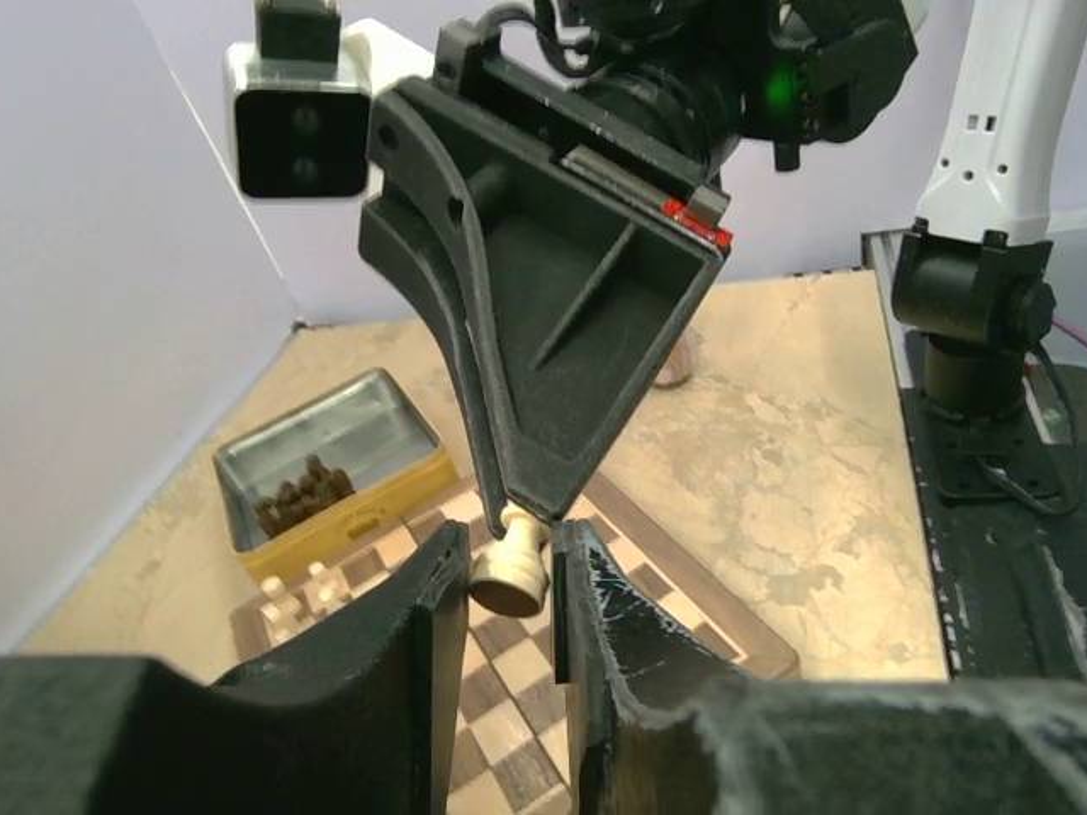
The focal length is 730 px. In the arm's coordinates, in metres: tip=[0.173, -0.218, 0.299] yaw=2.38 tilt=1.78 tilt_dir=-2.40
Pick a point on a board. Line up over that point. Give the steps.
Board: pixel (510, 739)
Where the gripper would land: (521, 537)
Error right in the picture ≈ -0.090 m
Error up in the picture ≈ 0.119 m (measured parallel to the ground, though from here the point appears below the landing spot)
Picture right, in the arm's axes = (cos(yaw), sin(yaw)) = (cos(2.38), sin(2.38)) = (-0.724, 0.690)
Picture up, in the arm's axes = (-sin(yaw), cos(yaw)) = (-0.690, -0.724)
Move = error right · picture right + error up · picture up = -0.090 · (-0.724, 0.690) + 0.119 · (-0.690, -0.724) = (-0.017, -0.148) m
Target = tip + move = (0.173, -0.218) + (-0.017, -0.148) = (0.156, -0.366) m
Distance to move = √((-0.017)² + (-0.148)²) = 0.149 m
Lined up already (within 0.02 m)? 0.149 ≥ 0.02, so no
